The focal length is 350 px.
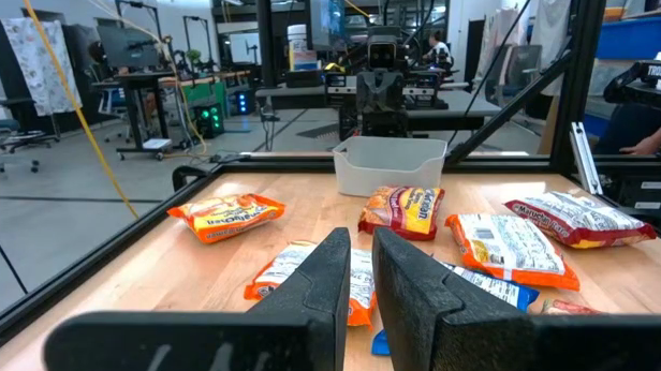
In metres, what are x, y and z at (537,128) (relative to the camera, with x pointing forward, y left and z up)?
(4.333, -2.587, 0.718)

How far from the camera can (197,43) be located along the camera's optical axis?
517.1cm

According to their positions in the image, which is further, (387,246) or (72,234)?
(72,234)

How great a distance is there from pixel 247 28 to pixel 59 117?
10.257 ft

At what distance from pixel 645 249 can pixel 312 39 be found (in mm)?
919

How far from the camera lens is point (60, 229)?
240.2 cm

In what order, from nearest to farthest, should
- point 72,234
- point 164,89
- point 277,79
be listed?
point 277,79, point 72,234, point 164,89

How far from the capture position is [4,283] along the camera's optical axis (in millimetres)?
1825

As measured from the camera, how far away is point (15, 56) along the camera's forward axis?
476.3 centimetres

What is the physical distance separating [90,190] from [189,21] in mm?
3084

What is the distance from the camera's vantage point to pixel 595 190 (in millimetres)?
606

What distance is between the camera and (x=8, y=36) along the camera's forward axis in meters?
4.68

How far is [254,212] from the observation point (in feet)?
1.68

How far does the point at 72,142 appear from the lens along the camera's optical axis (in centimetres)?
510.0

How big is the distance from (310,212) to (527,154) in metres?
0.53

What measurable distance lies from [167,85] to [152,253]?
443.5cm

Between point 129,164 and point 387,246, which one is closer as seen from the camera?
point 387,246

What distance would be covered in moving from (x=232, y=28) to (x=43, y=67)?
2746 millimetres

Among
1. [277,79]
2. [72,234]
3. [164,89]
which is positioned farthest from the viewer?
[164,89]

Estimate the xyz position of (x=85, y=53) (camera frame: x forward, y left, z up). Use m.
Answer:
(5.046, 3.593, 1.941)

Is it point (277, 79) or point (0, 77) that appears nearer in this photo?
point (277, 79)

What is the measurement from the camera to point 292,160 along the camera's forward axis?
2.642ft

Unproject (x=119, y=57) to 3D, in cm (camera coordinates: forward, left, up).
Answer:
(361.7, 221.2, 134.4)
